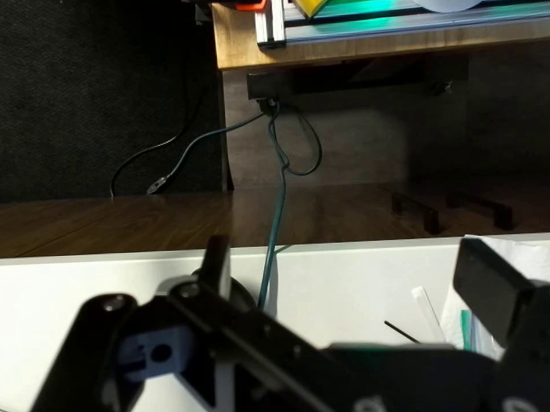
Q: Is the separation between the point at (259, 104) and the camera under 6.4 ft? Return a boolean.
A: True
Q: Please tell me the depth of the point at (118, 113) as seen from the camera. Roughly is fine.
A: Relative to the camera, the point at (118, 113) sits at a depth of 4 ft.
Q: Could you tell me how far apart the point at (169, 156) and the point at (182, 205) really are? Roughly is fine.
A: Measured in 3D, the distance from the point at (169, 156) to the point at (182, 205) is 1 ft.
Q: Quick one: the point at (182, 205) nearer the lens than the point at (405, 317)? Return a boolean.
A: False
